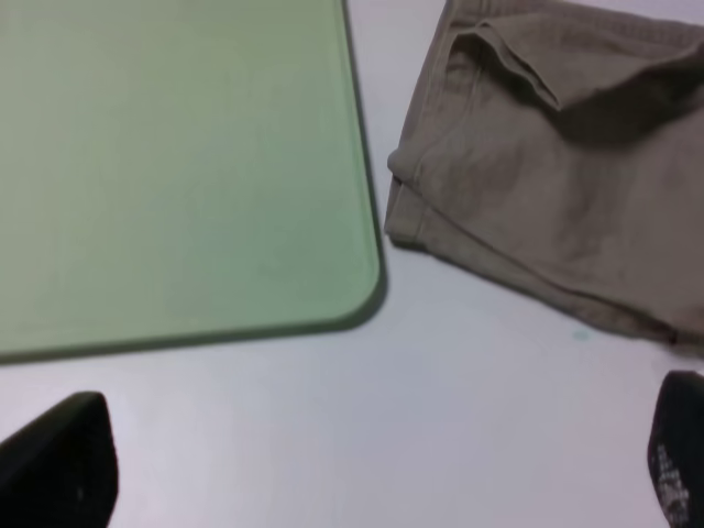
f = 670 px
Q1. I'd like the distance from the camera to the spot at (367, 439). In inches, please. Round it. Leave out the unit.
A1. 14

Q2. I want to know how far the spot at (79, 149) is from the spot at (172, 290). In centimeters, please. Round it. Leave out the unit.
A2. 13

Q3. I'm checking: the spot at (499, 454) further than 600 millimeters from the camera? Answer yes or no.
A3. no

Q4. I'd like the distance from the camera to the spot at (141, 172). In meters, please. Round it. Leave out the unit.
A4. 0.44

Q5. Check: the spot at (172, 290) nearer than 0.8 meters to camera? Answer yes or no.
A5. yes

